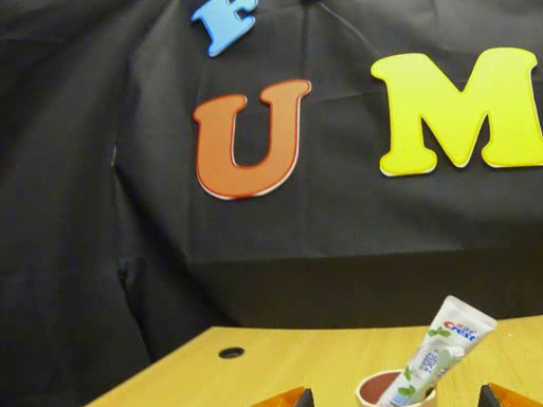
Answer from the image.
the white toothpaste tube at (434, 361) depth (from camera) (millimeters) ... 214
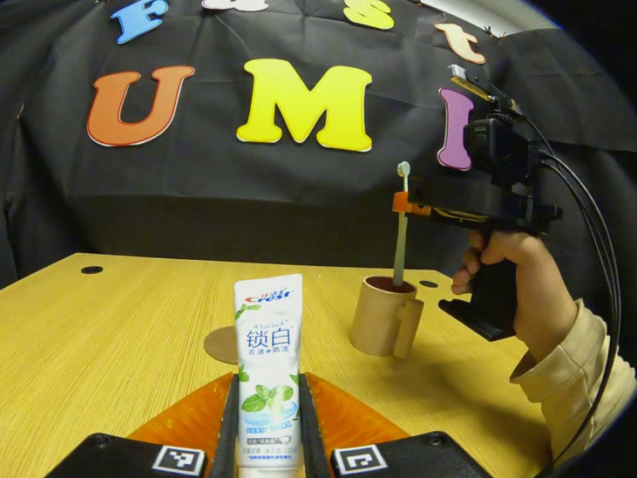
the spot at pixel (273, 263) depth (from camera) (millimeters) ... 713
